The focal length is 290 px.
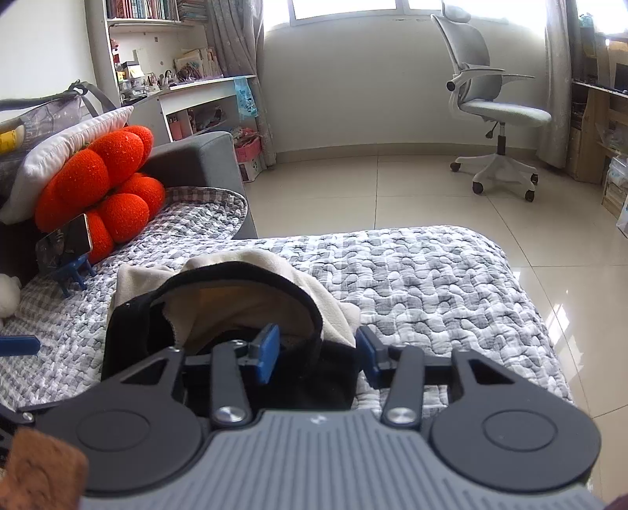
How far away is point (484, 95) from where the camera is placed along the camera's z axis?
4.125 feet

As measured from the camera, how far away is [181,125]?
58.72 inches

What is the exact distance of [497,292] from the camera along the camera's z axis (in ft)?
0.89

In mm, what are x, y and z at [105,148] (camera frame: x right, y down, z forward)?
(-444, -236, 466)

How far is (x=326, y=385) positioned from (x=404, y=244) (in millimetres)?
236

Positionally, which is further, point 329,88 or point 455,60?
point 329,88

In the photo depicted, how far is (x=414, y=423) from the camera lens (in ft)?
0.17

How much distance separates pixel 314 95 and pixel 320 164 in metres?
0.52

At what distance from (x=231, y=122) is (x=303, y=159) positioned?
2.042 feet

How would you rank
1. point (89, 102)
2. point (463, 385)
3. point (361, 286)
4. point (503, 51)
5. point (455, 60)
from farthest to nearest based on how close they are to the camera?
point (503, 51)
point (455, 60)
point (89, 102)
point (361, 286)
point (463, 385)

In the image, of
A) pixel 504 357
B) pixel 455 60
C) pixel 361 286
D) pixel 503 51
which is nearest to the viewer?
pixel 504 357

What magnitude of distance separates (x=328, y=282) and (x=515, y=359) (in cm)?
21.4

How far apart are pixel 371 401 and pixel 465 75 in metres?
1.50

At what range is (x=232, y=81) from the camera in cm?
146.0

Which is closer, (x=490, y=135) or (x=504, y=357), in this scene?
(x=504, y=357)

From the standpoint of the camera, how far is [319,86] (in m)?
1.80

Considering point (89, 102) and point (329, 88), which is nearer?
point (89, 102)

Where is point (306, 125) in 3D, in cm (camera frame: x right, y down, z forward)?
(-6.3, -99.1, 198.6)

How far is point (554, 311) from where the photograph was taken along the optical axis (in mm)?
665

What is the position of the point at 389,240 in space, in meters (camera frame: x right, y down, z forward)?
(0.100, -0.027, 0.386)

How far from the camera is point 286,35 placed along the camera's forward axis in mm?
1599

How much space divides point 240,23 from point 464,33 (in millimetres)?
1443

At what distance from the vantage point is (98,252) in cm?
48.4
